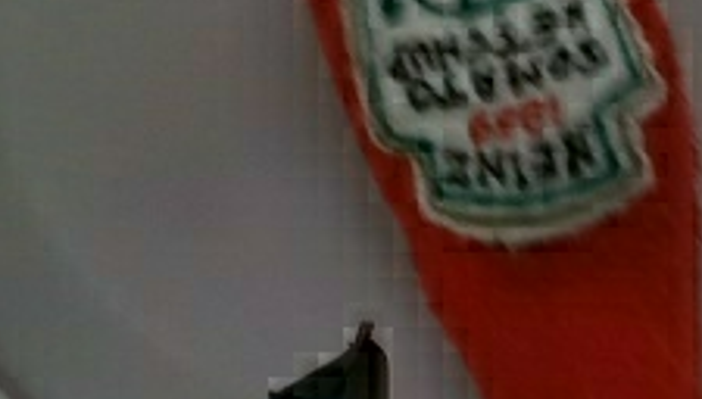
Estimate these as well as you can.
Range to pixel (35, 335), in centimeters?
22.2
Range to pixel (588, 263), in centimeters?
20.2
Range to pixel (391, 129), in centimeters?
20.6
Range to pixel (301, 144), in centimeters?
22.0
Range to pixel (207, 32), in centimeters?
21.9
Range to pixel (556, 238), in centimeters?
20.2
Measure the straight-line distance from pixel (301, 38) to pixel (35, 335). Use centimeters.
8.9
